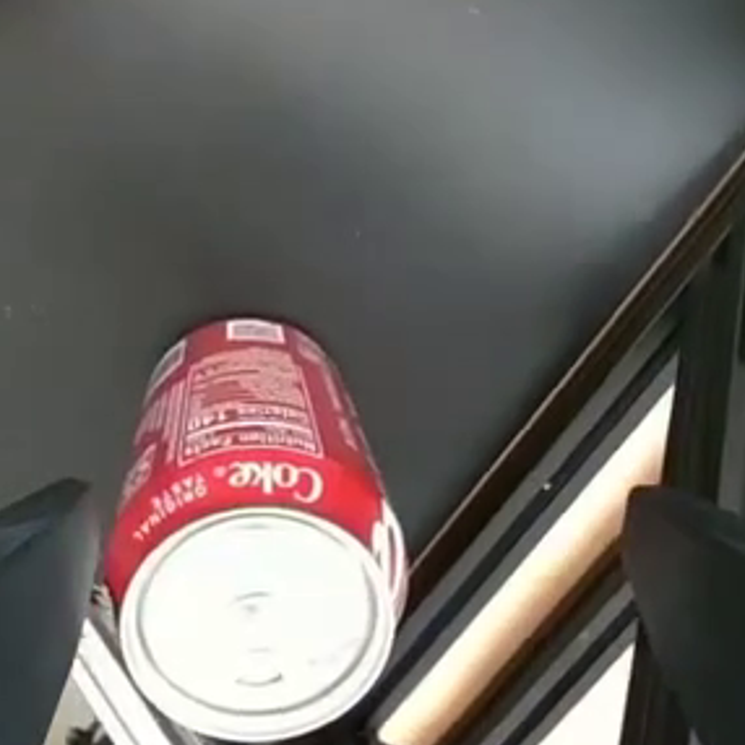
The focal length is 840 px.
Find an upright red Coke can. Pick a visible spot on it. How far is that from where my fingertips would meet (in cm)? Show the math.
Where the fingertips would meet: at (362, 508), depth: about 10.9 cm
Upright red Coke can: at (240, 527), depth: about 16.4 cm
Forward = object depth - fingertip depth = 16.4 - 10.9 = 5.5 cm
Right of the fingertips: about -1.8 cm
Down from the fingertips: about 1.3 cm
Total distance = sqrt(forward^2 + right^2 + down^2) = sqrt(5.5^2 + (-1.8)^2 + 1.3^2) = 5.9 cm
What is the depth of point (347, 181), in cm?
26.4
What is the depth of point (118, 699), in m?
0.282
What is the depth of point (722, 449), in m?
0.219
